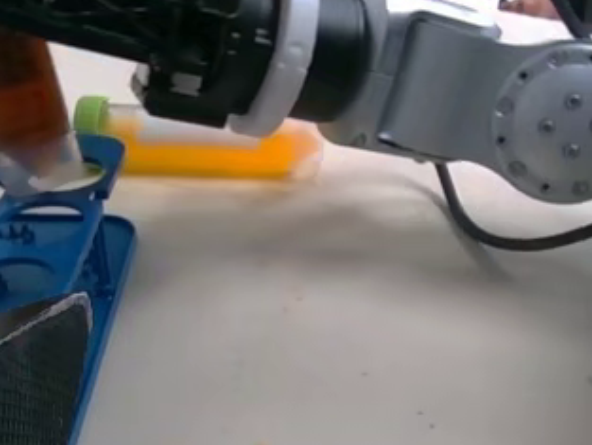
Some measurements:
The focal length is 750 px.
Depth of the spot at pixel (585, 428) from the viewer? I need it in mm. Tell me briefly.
The spot at pixel (585, 428) is at a depth of 227 mm.
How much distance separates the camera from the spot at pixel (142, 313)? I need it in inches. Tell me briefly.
The z-distance from the camera to the spot at pixel (142, 313) is 10.6 in.
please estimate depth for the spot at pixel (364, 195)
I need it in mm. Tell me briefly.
Looking through the camera, the spot at pixel (364, 195) is about 350 mm away.
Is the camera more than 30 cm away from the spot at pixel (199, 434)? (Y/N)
N
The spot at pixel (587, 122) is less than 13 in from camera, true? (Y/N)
Y
